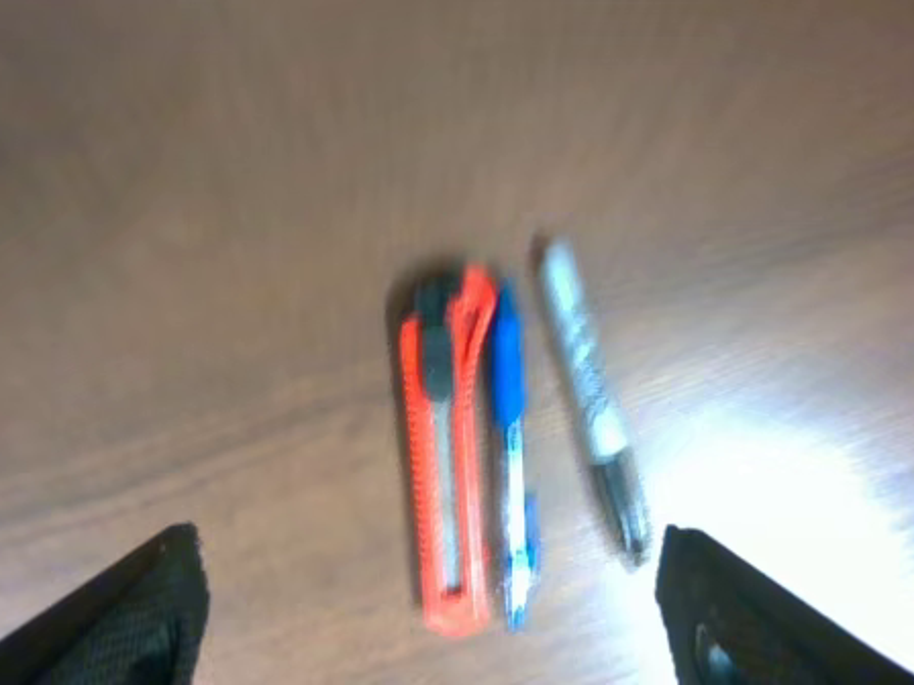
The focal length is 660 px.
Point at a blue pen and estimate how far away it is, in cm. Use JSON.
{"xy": [509, 357], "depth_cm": 26.0}
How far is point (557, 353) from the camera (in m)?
0.272
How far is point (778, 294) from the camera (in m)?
0.275
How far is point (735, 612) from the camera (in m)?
0.073
